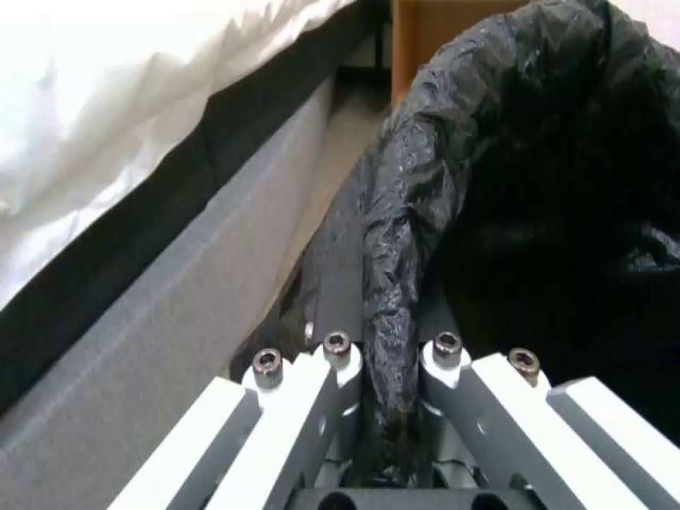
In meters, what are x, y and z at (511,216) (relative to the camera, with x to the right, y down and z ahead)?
(0.086, -0.016, 0.175)

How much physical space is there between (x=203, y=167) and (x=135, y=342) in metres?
0.186

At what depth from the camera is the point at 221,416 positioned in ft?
0.249

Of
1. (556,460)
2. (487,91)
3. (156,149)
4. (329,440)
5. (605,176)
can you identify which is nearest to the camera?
(556,460)

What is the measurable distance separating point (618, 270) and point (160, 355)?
0.437 metres

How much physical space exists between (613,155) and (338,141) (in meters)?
0.923

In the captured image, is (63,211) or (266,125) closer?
(63,211)

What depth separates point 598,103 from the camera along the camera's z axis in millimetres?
149

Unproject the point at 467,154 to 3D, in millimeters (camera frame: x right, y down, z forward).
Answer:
(46, -29, 128)

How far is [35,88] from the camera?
0.741ft

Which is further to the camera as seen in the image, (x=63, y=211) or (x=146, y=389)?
(x=146, y=389)

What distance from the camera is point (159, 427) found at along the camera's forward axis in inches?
17.10

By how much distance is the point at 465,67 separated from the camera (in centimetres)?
12.6

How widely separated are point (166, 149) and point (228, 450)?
352mm

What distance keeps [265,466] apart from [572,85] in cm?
15.7

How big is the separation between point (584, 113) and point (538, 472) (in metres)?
0.137

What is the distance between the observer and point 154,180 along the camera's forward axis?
384 mm

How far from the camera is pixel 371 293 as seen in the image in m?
0.103

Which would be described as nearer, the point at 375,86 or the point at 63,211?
the point at 63,211

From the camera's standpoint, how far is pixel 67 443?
32.7cm

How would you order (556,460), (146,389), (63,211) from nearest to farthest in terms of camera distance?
(556,460)
(63,211)
(146,389)

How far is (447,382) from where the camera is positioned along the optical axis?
0.289 ft

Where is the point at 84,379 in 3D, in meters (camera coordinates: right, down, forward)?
(-0.246, 0.086, 0.331)
